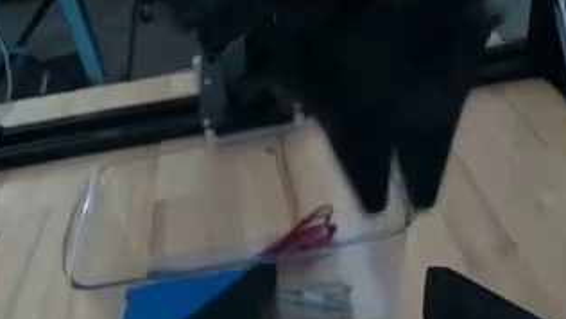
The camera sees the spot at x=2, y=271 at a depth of 0.56 metres.
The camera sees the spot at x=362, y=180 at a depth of 0.26 metres.
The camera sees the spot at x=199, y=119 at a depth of 0.72 metres.
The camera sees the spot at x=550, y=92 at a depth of 0.69 metres.
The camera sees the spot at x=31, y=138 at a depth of 0.75 metres.
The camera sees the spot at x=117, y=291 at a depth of 0.38 metres.
